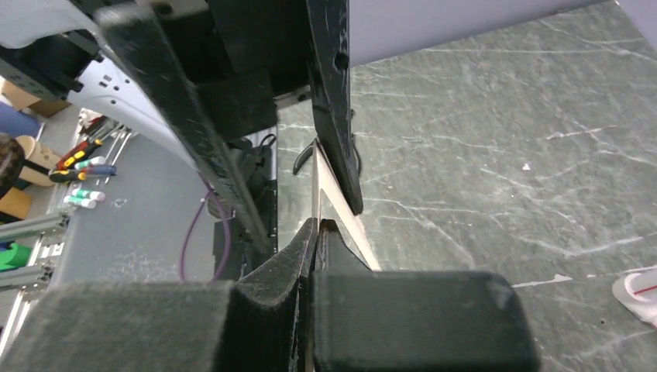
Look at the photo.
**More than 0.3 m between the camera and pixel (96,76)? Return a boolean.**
True

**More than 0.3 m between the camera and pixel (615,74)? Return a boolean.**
True

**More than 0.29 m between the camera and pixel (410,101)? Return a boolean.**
True

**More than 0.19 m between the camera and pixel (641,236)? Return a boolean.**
True

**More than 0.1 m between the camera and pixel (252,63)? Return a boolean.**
True

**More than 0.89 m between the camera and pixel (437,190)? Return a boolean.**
False

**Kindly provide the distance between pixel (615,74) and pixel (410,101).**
0.351 m.

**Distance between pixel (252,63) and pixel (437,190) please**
0.458 m.

